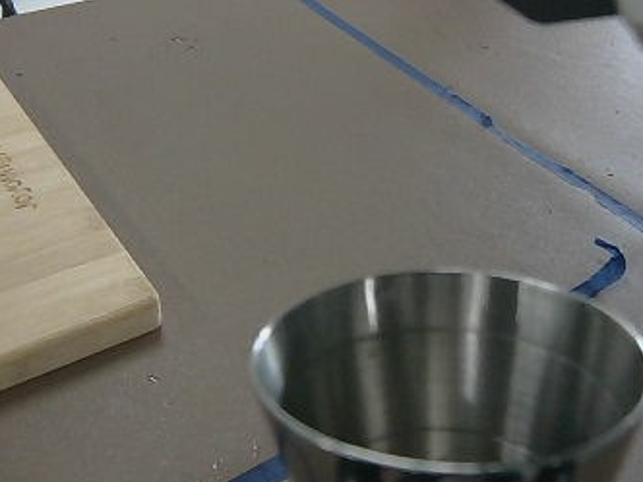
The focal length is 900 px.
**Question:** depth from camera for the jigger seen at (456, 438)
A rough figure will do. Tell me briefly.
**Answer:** Around 15 centimetres.

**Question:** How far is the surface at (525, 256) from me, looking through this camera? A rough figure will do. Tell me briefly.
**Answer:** 44 centimetres, roughly.

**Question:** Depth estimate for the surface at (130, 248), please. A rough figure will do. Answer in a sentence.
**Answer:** I'd say 43 centimetres.

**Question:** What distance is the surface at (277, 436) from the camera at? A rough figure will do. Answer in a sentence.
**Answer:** The camera is 11 centimetres from the surface at (277, 436).

